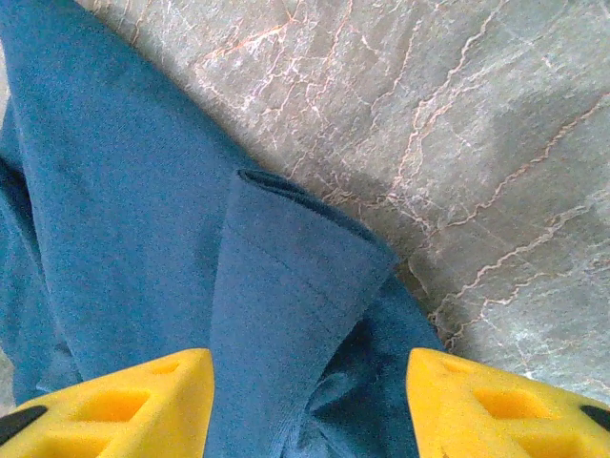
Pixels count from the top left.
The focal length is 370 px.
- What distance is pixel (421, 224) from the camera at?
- From the lens, pixel (421, 224) is about 12.4 centimetres away.
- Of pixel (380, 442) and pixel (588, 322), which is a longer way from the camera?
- Measured from the camera, the farther of pixel (380, 442) and pixel (588, 322) is pixel (380, 442).
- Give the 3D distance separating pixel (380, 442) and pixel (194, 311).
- Measured in 3D, the distance from pixel (380, 442) to pixel (194, 311) is 9.6 centimetres.
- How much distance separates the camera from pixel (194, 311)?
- Pixel (194, 311) sits 17.3 centimetres from the camera.
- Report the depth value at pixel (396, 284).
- The camera depth at pixel (396, 284) is 12.1 centimetres.
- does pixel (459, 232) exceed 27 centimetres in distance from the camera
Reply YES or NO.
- NO.
